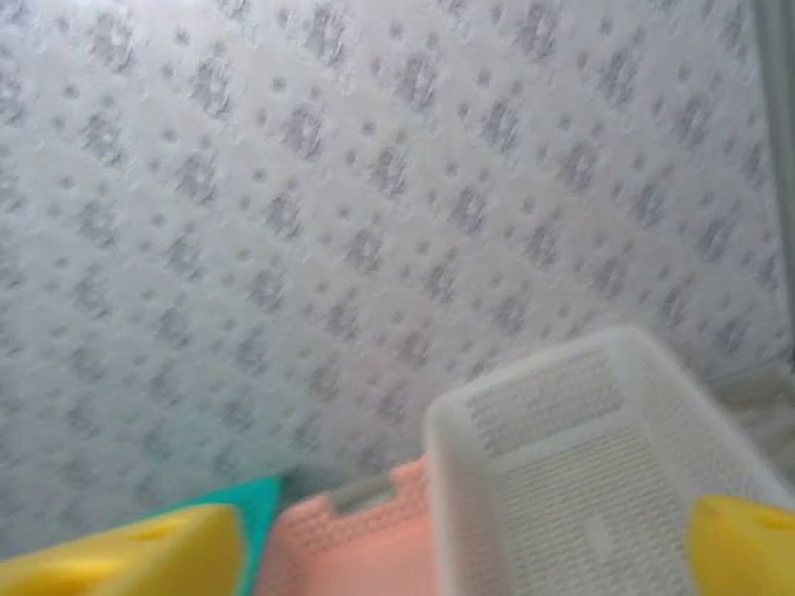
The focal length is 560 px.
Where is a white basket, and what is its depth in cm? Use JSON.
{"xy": [573, 455], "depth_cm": 60.5}
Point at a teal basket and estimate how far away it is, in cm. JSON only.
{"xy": [253, 498], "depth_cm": 61.9}
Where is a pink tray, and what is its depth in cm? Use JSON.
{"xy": [346, 583], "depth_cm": 57.5}
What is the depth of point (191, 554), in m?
0.080
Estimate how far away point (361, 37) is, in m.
0.479
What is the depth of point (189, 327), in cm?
60.3
